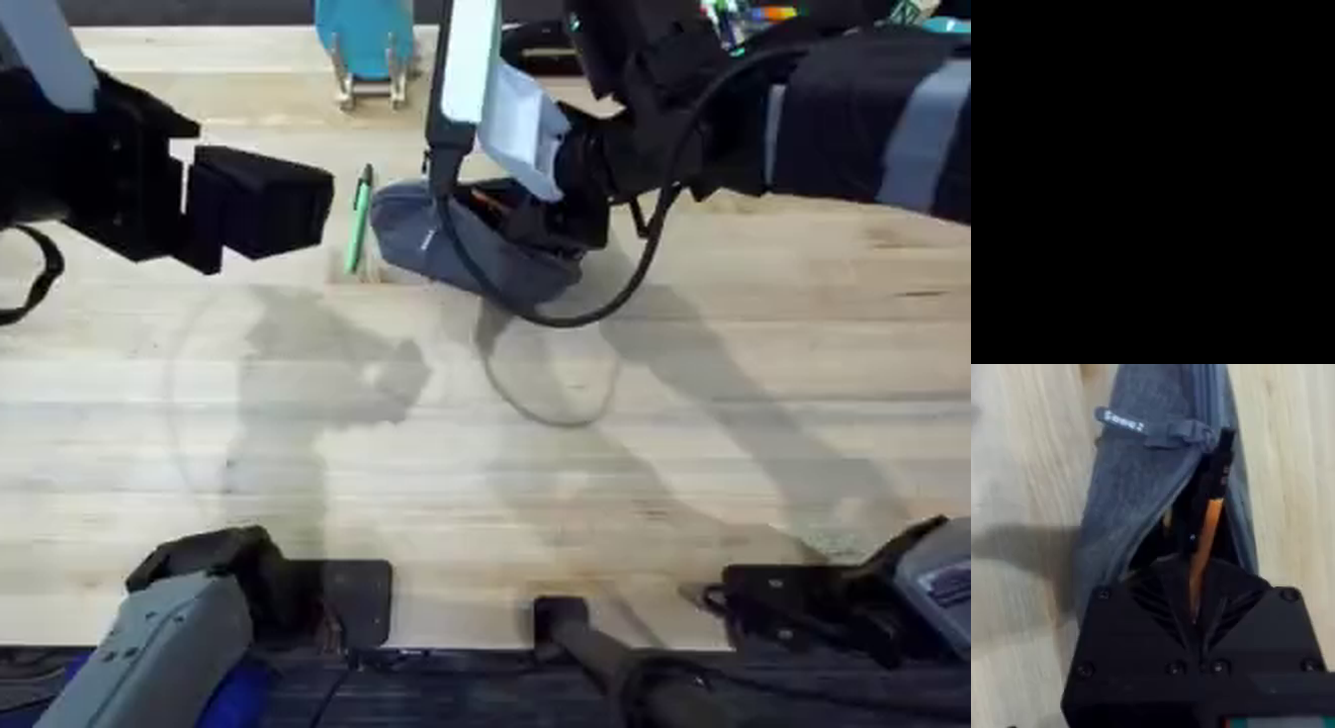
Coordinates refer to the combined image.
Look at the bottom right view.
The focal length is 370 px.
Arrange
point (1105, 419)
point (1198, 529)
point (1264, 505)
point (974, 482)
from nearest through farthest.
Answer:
point (1198, 529), point (1105, 419), point (974, 482), point (1264, 505)

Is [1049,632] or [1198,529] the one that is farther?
[1049,632]

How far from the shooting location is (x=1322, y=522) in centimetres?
30.8

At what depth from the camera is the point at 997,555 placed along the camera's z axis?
25.3 cm

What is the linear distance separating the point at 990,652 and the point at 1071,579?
2.69 inches

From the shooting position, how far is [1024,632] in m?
0.259

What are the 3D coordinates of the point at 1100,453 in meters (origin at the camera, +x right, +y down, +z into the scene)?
(-0.033, -0.059, 0.238)

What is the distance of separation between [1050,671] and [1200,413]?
0.647 feet

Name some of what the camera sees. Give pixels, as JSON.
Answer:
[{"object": "orange pen", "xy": [1204, 551]}]

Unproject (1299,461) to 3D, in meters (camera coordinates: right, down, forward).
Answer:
(0.123, -0.071, 0.300)

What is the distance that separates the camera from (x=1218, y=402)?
0.605 ft

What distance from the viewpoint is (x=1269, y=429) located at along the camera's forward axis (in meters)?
0.292

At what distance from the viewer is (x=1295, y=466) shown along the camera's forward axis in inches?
11.78

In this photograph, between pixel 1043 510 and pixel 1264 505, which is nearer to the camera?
pixel 1043 510

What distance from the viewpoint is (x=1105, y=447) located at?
0.759 feet

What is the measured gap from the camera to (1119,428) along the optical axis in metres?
0.211

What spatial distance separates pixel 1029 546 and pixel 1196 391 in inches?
5.80
